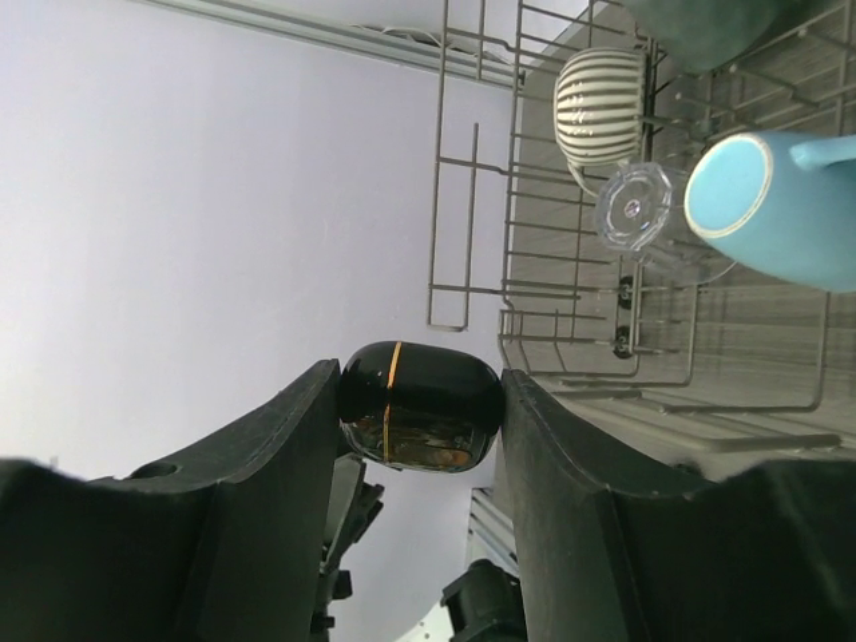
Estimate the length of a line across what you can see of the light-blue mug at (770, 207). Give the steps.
True size ≈ 8.0 cm
Opposite edges: (770, 131), (770, 274)
Size in the image = 274 − 131 = 143 px
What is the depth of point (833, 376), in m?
0.355
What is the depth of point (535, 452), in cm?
9.4
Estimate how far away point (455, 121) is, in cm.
88.7
